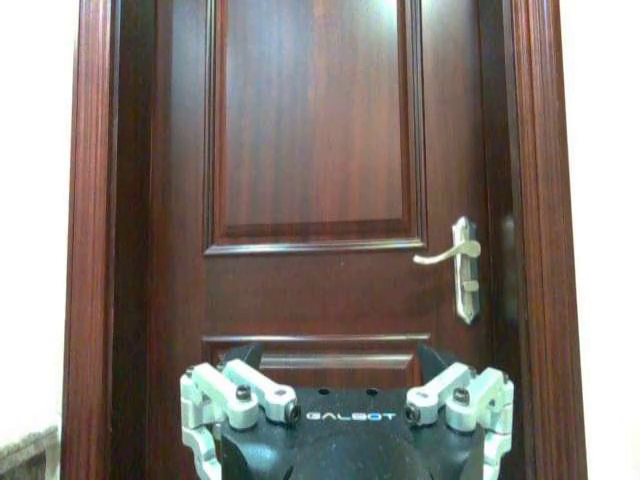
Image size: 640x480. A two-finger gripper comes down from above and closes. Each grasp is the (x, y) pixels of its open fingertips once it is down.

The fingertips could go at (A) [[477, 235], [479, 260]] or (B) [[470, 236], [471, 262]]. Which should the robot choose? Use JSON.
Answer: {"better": "B", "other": "slips"}

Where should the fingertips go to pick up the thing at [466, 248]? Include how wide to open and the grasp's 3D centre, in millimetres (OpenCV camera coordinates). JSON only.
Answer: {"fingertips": [[447, 240], [449, 264]], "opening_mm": 34, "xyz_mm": [230, 11, 604]}

